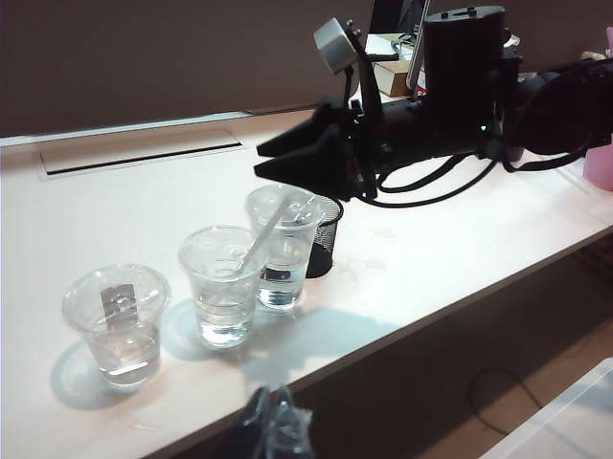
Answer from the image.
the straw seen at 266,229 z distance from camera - 49.1 cm.
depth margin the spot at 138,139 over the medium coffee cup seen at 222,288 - 47.0 cm.
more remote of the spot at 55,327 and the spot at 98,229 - The spot at 98,229.
